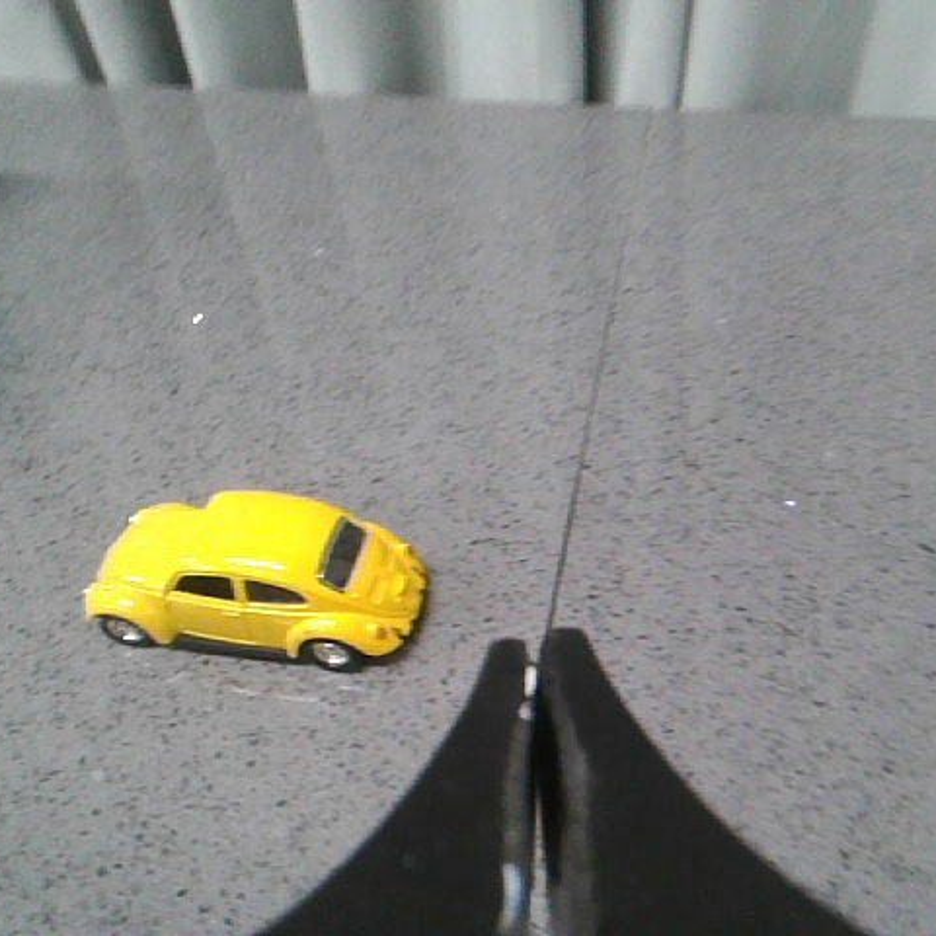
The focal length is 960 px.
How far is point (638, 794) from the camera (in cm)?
7.8
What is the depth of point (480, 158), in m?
0.558
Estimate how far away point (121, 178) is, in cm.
54.9
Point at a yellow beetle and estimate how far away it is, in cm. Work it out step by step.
Location: (256, 570)
Opposite edges: (106, 556), (421, 595)
Size in the image = √((421 − 106)² + (595 − 556)²) = 317 px
Physical size ≈ 9.9 cm
Distance = focal length × physical size ÷ size in the image = 960 × 9.9 ÷ 317 = 30.0 cm
